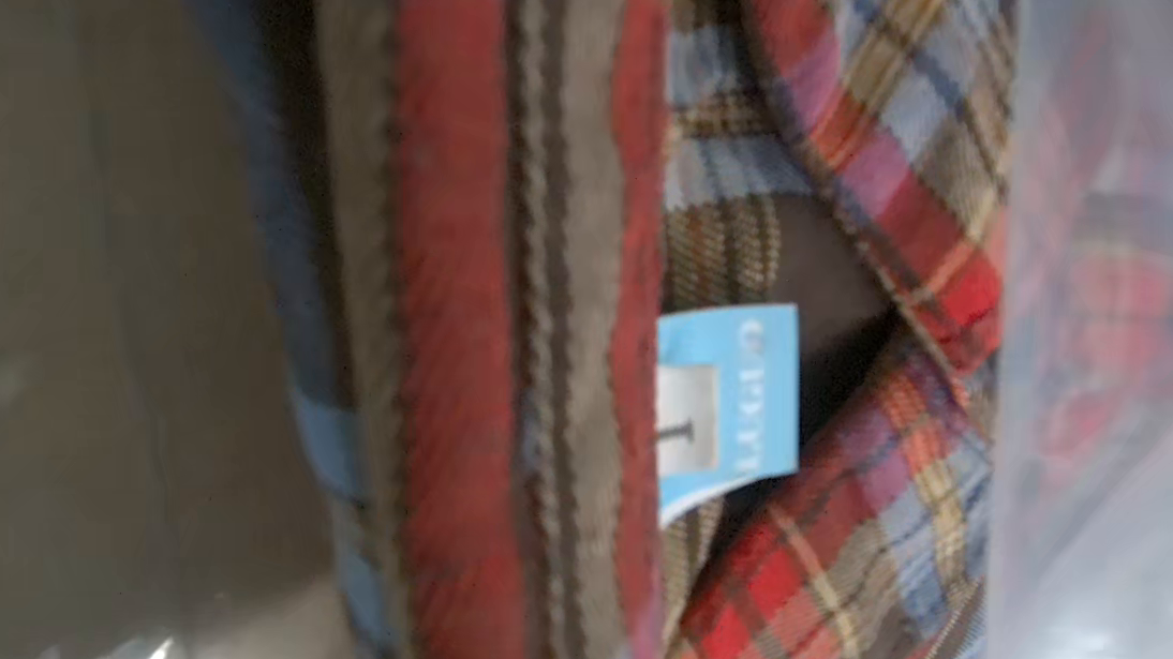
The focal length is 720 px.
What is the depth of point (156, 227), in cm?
7.8
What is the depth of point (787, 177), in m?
0.109
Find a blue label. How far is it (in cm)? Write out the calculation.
Location: (729, 415)
Edges: (728, 306), (728, 493)
Size in pixels = 493 − 306 = 187 px
Physical size ≈ 2.6 cm
Depth = focal length × physical size ÷ size in pixels = 720 × 2.6 ÷ 187 = 10.0 cm
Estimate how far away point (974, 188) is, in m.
0.124
